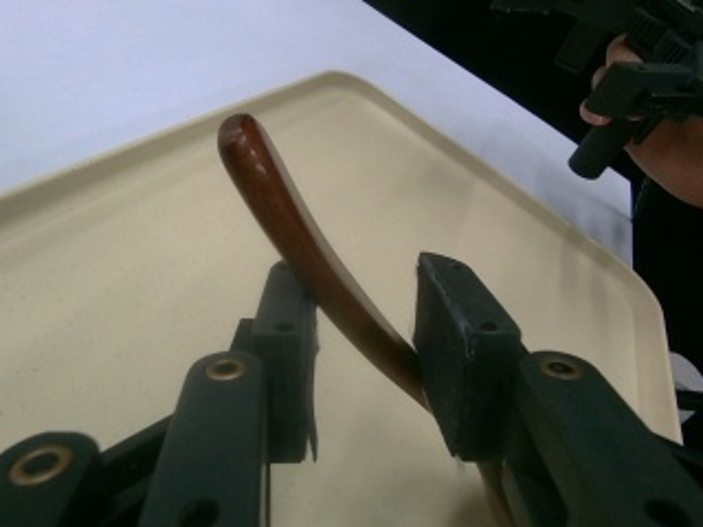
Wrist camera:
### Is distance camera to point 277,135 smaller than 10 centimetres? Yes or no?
no

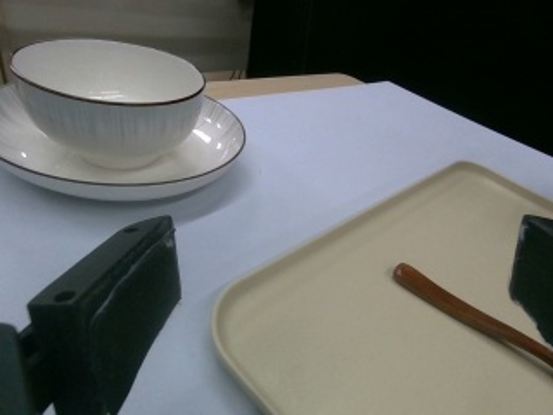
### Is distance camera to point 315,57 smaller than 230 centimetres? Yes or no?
yes

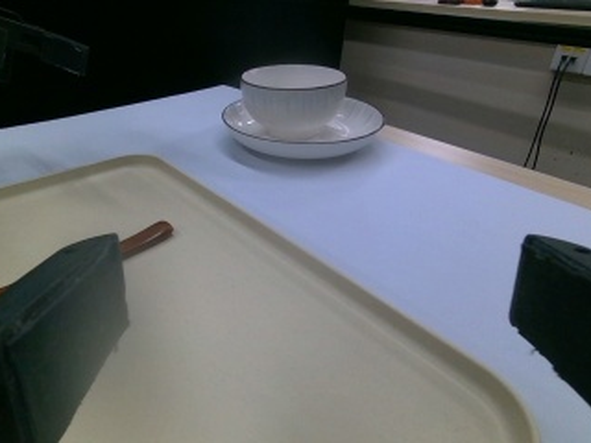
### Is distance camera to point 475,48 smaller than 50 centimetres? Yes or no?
no

